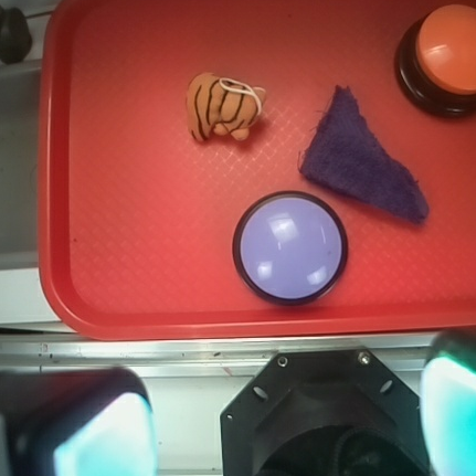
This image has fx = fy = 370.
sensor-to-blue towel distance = 28.4 cm
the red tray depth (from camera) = 29.3 cm
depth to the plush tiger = 27.2 cm
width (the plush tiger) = 5.7 cm
